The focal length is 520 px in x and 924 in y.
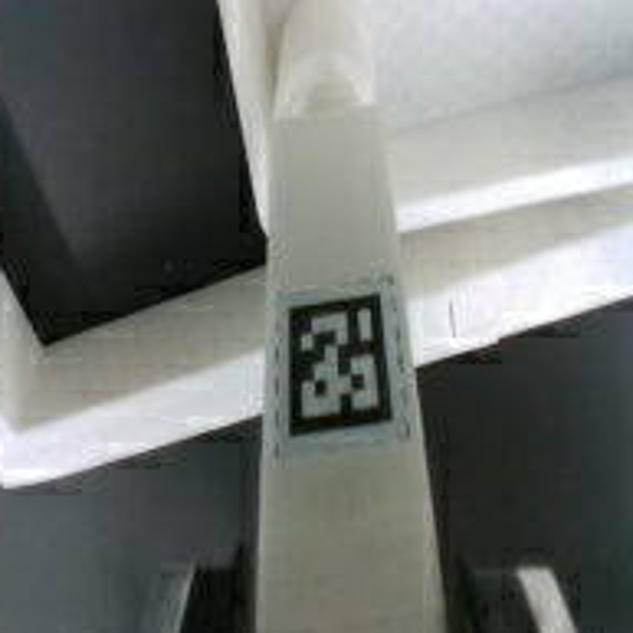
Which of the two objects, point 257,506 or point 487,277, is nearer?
point 487,277

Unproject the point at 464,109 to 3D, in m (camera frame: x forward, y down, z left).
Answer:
(0.189, -0.042, -0.054)

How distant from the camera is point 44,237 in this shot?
22.3 cm

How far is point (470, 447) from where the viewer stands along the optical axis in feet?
0.88

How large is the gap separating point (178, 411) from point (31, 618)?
212 mm

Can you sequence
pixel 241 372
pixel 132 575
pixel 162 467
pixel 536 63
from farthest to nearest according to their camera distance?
pixel 132 575 → pixel 162 467 → pixel 241 372 → pixel 536 63

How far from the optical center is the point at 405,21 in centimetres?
17.7

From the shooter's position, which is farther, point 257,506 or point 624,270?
point 257,506

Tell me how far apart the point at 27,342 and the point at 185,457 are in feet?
0.27

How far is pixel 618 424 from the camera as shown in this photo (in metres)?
0.26

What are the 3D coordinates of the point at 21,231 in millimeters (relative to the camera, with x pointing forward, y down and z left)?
(222, -20, 125)

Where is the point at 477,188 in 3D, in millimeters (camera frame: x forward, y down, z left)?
(179, -25, -55)

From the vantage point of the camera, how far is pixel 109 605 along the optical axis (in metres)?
0.34

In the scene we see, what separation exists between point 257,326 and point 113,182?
0.07 meters

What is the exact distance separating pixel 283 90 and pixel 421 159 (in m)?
0.07

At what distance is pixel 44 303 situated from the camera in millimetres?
238

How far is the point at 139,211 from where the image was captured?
8.50 inches

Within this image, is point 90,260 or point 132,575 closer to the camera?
point 90,260

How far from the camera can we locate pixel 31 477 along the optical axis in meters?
0.24

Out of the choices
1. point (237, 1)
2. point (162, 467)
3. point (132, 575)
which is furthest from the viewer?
point (132, 575)

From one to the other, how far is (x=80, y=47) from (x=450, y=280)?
0.14 m

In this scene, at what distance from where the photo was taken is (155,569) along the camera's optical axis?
0.32 m

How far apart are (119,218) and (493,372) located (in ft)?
0.57
